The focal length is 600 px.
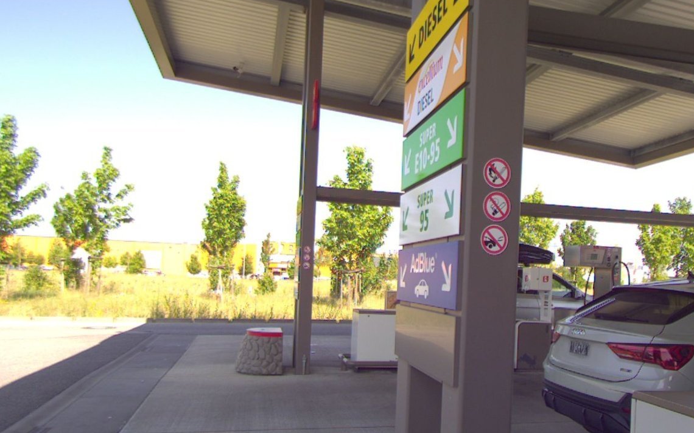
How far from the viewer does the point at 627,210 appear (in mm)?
9808

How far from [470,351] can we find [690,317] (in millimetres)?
5944

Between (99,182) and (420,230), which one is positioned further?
(99,182)

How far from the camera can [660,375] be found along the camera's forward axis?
3.93 meters

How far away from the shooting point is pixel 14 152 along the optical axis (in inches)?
888

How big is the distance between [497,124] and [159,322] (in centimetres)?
1477

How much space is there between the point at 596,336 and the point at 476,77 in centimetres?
319

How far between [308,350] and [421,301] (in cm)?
862

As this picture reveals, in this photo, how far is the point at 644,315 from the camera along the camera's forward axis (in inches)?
169

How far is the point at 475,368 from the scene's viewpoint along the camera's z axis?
9.16 m

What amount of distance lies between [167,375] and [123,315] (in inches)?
418

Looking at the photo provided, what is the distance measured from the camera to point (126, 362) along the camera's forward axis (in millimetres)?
8982

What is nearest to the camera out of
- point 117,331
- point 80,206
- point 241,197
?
point 117,331

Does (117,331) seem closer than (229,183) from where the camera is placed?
Yes

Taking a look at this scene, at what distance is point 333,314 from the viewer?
2008cm

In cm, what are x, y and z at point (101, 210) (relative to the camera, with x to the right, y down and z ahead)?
(-1037, -23, 2618)

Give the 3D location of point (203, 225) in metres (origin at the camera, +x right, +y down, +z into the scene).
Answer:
(-7.10, 0.45, 30.17)

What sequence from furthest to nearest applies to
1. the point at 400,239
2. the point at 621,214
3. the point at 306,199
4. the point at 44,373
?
the point at 621,214 → the point at 306,199 → the point at 44,373 → the point at 400,239

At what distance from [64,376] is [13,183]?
17.1 metres

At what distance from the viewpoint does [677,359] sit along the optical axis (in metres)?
3.94

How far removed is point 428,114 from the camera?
2422 millimetres

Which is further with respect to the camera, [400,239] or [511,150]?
[400,239]

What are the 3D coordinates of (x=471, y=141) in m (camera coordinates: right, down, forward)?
(0.42, -0.24, 2.00)
